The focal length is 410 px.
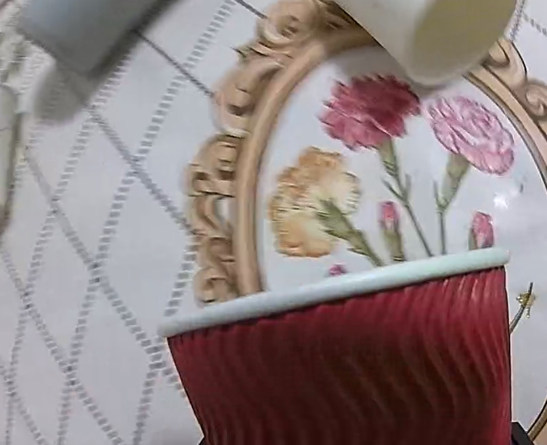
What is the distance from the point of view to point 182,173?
21.9 centimetres

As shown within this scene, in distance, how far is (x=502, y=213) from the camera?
0.556 feet

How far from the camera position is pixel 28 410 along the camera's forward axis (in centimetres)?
21.9

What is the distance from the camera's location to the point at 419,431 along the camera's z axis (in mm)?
58

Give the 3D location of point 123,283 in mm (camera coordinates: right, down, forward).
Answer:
(-85, 30, 214)

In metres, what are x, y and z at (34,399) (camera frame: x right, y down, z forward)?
(-0.169, 0.103, 0.219)

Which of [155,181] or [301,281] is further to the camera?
[155,181]

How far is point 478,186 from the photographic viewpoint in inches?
6.91

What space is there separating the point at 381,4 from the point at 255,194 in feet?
0.36

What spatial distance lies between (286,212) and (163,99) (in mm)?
112

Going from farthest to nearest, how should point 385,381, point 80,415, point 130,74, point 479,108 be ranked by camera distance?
point 130,74 → point 80,415 → point 479,108 → point 385,381

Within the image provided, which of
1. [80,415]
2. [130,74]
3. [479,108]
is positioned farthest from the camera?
[130,74]

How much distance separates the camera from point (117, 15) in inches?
8.91

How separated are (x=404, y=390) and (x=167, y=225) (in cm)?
17.6

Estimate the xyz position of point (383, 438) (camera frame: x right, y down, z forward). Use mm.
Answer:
(18, 36, 58)

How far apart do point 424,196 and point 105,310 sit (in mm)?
181

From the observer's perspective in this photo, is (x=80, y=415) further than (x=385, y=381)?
Yes

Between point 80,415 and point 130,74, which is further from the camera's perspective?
point 130,74

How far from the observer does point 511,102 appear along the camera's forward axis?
0.18 meters

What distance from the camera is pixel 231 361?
2.60 inches

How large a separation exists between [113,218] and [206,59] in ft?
0.35

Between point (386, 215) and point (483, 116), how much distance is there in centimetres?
7.6

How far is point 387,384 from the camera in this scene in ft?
0.19
